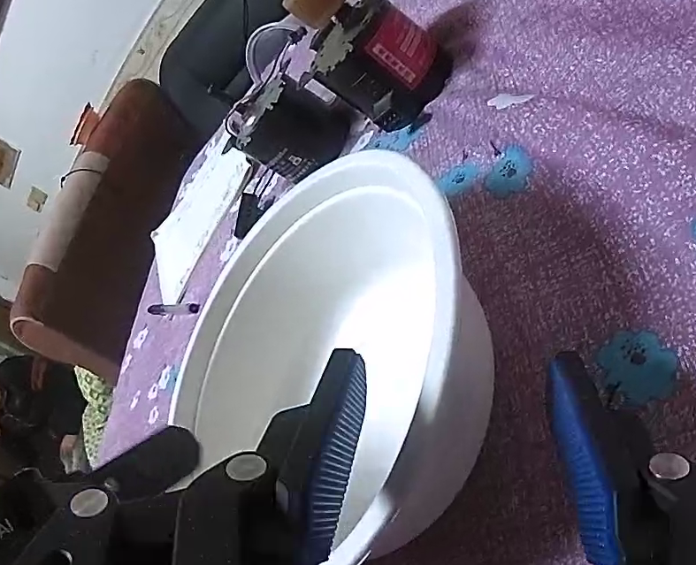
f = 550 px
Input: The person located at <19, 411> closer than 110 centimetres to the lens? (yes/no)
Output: no
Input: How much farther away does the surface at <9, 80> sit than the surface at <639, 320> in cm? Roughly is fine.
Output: by 168 centimetres
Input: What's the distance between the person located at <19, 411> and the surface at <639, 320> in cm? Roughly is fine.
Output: Around 268 centimetres.
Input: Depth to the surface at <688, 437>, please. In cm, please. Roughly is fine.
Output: 10 centimetres, roughly.
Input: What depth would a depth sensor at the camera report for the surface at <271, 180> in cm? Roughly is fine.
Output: 41 centimetres, roughly.
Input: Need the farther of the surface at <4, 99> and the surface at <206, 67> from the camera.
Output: The surface at <4, 99> is the more distant one.
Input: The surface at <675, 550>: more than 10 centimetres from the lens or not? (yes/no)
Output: no
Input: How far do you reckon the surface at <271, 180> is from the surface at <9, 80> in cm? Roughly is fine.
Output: ~207 centimetres
